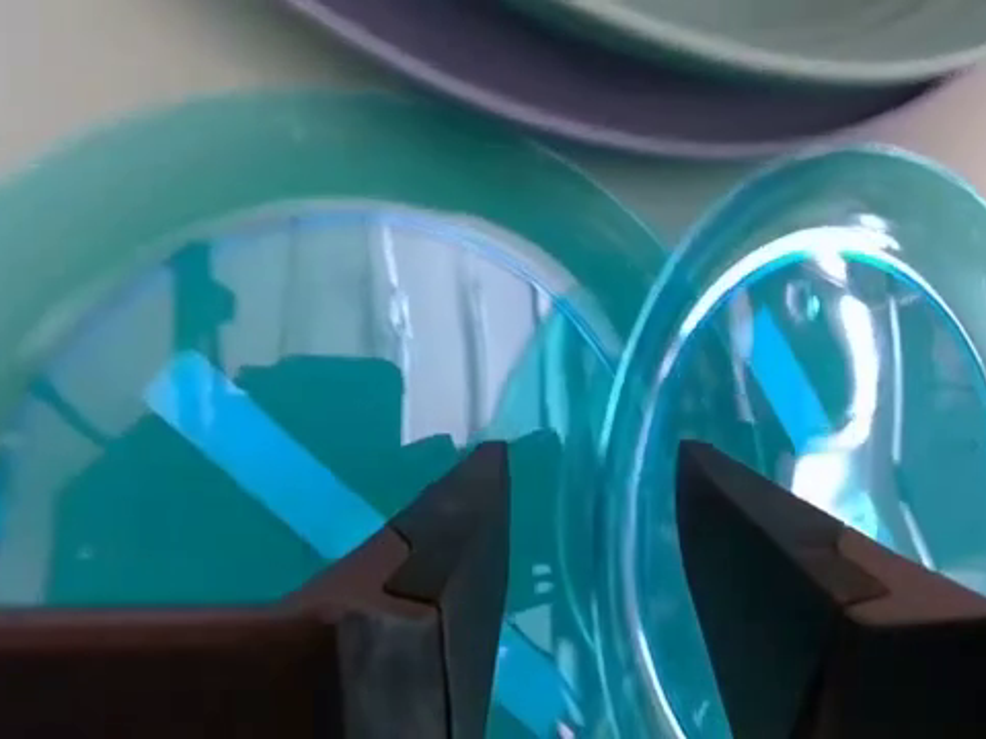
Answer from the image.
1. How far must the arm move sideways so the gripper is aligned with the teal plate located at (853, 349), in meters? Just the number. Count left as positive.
-0.060
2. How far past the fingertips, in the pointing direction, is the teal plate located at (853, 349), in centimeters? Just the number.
4.2
